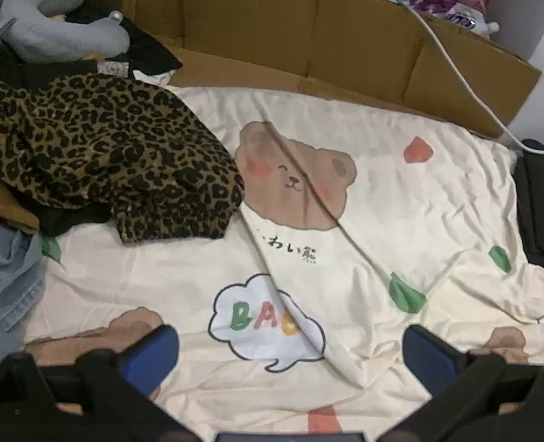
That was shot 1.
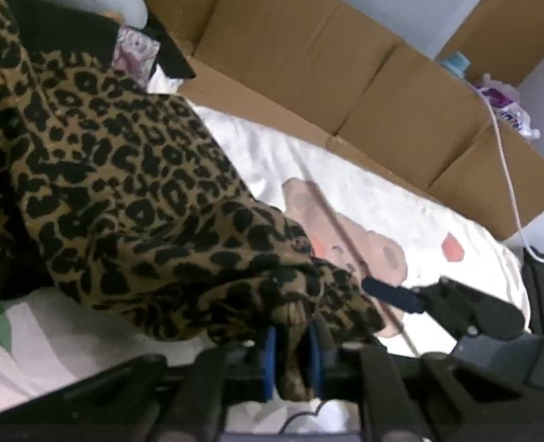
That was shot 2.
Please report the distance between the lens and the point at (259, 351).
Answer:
~10.2 centimeters
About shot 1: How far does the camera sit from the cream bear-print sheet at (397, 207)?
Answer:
~59.7 centimeters
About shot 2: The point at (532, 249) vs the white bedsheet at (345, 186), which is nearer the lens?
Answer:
The white bedsheet at (345, 186)
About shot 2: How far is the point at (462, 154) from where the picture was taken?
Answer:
~58.8 centimeters
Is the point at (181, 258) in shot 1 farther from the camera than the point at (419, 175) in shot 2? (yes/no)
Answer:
No
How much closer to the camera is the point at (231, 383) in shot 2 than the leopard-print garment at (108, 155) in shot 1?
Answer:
39.6 centimeters
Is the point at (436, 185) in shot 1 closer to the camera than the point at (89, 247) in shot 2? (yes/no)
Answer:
No
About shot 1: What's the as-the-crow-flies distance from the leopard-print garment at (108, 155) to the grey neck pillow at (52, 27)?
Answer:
~30.7 centimeters
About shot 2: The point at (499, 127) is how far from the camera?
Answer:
~52.1 centimeters
